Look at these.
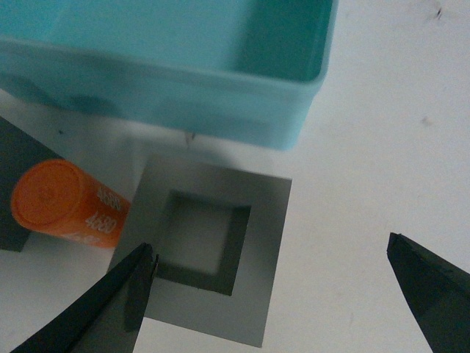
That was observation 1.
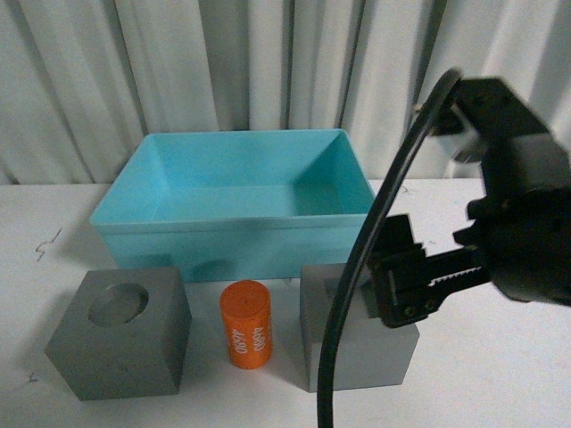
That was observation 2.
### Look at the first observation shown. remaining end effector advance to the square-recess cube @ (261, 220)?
~4.9 cm

